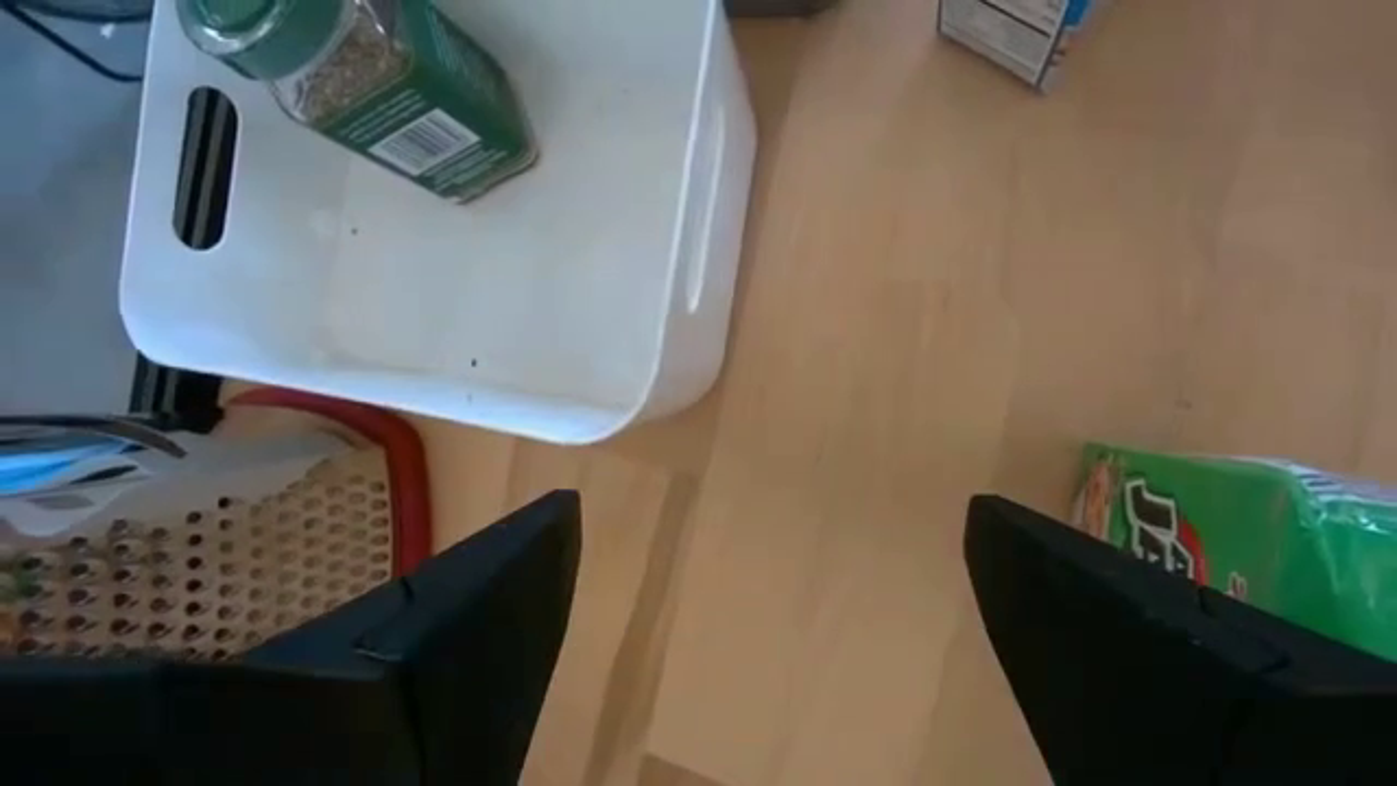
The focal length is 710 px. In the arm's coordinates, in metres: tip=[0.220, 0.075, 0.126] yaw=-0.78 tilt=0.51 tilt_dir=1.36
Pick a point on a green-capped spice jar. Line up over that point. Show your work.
Green-capped spice jar: at (376, 73)
Where the gripper would land: (853, 483)
Error right in the image ≈ -0.124 m
Error up in the image ≈ 0.119 m
Image right, in the arm's axes = (cos(yaw), sin(yaw)) = (cos(-0.78), sin(-0.78)) = (0.711, -0.703)
Image up, in the arm's axes = (-sin(yaw), cos(yaw)) = (0.703, 0.711)
Move = error right · image right + error up · image up = -0.124 · (0.711, -0.703) + 0.119 · (0.703, 0.711) = (-0.005, 0.172) m
New position = tip + move = (0.220, 0.075) + (-0.005, 0.172) = (0.215, 0.247) m
Length of the move = √((-0.005)² + 0.172²) = 0.172 m
Lined up to begin with (within 0.02 m)? 0.172 ≥ 0.02, so no
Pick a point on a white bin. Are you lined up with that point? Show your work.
White bin: at (516, 313)
Where the gripper would land: (853, 483)
Error right in the image ≈ -0.128 m
Error up in the image ≈ 0.066 m
Image right, in the arm's axes = (cos(yaw), sin(yaw)) = (cos(-0.78), sin(-0.78)) = (0.711, -0.703)
Image up, in the arm's axes = (-sin(yaw), cos(yaw)) = (0.703, 0.711)
Move = error right · image right + error up · image up = -0.128 · (0.711, -0.703) + 0.066 · (0.703, 0.711) = (-0.045, 0.137) m
New position = tip + move = (0.220, 0.075) + (-0.045, 0.137) = (0.175, 0.212) m
Length of the move = √((-0.045)² + 0.137²) = 0.144 m
Lined up (within 0.02 m)? 0.144 ≥ 0.02, so no
